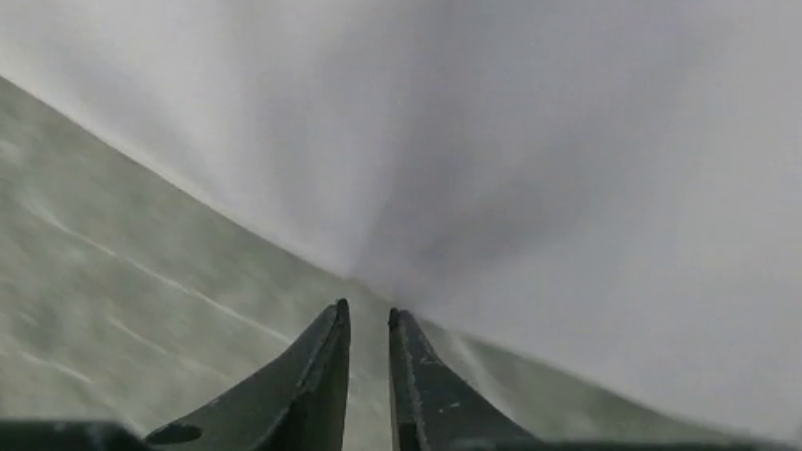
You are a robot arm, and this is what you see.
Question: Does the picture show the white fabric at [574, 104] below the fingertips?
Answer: no

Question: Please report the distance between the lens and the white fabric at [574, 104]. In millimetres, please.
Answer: 143

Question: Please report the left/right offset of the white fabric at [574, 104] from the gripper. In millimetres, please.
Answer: 47 right

